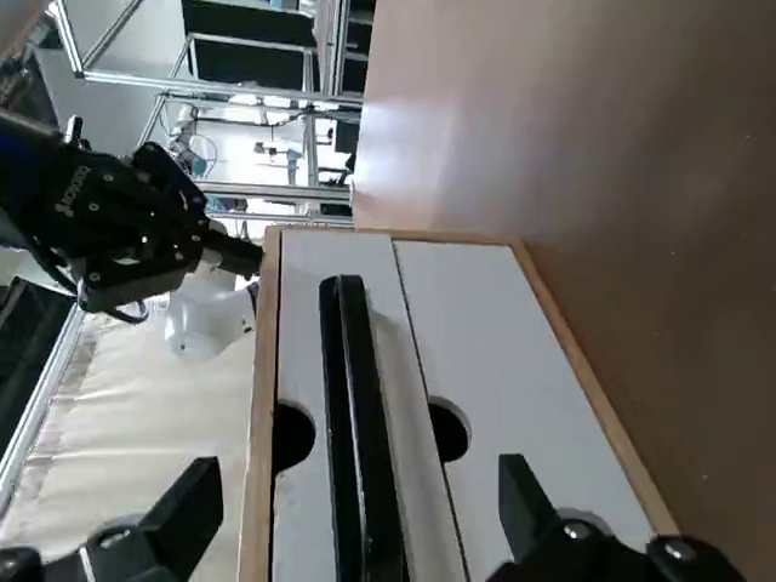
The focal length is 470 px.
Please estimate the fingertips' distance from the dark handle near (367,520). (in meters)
roughly 0.037m
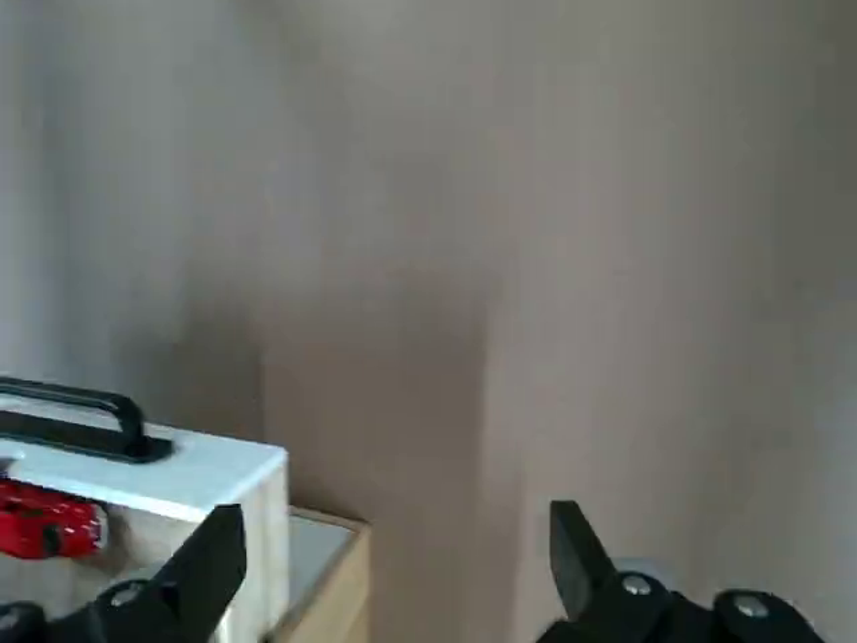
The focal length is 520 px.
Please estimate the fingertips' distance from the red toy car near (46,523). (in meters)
roughly 0.274m
